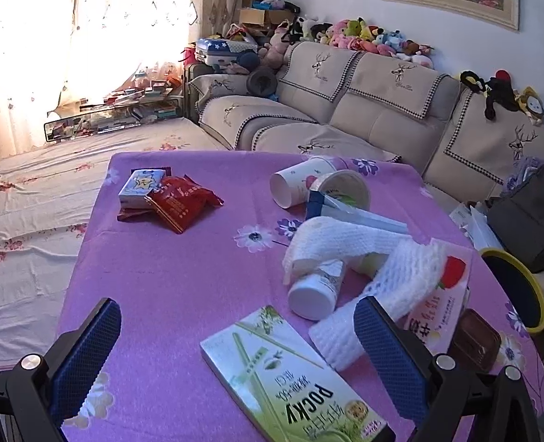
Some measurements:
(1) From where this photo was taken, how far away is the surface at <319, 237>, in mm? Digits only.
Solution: 274
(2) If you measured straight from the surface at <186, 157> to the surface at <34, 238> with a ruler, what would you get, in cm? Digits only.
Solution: 103.5
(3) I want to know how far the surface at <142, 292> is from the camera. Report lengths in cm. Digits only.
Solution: 27.0
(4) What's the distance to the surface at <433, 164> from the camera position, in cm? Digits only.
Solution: 128.3
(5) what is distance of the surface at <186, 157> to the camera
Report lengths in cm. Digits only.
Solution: 48.7
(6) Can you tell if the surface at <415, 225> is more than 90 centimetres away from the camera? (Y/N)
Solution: N
